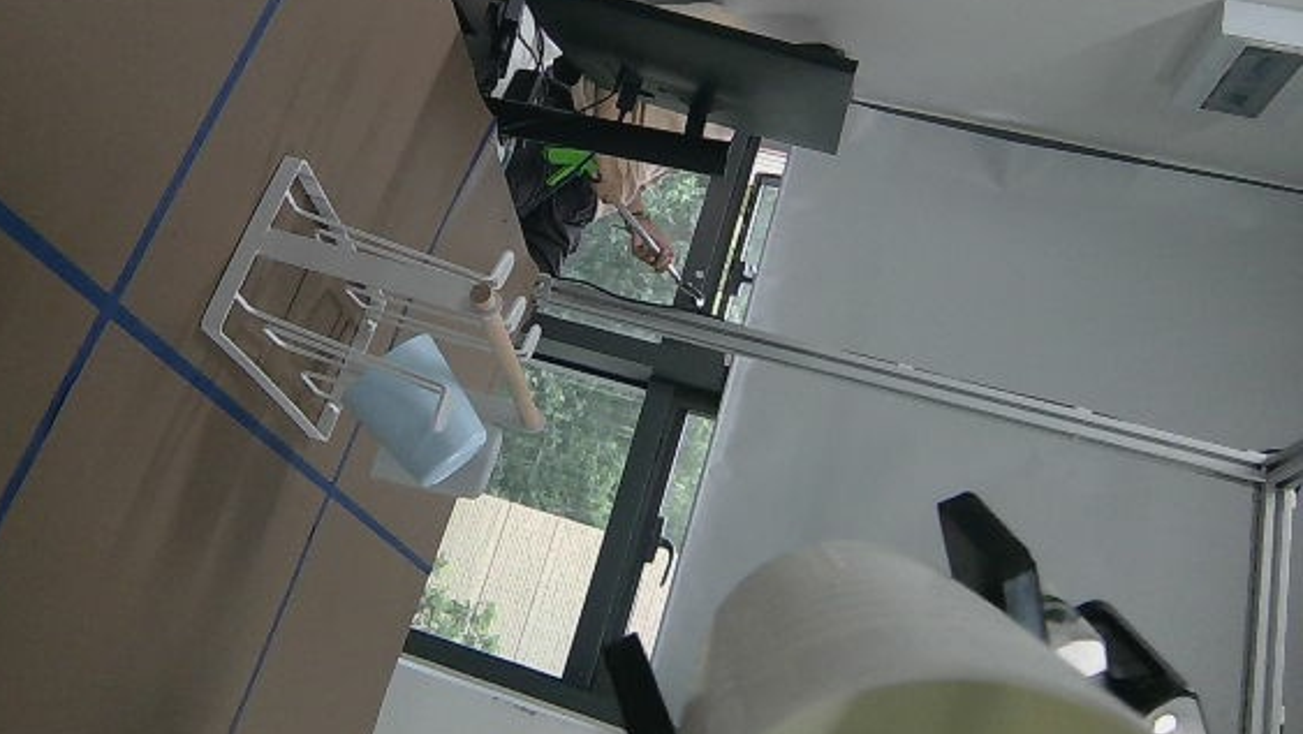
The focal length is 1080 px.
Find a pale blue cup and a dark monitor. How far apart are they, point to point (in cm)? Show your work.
Pale blue cup: pixel (389, 401), depth ~ 70.2 cm
Dark monitor: pixel (760, 86), depth ~ 104.9 cm
Gap in the image plane ~ 40.3 cm
Depth gap = 104.9 - 70.2 = 34.7 cm
Straight-line distance = sqrt(gap in the image plane**2 + depth gap**2) = sqrt(40.3**2 + 34.7**2) = 53.2 cm
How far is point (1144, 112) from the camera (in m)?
2.639
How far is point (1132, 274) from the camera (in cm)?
270.2
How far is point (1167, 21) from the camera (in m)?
2.348
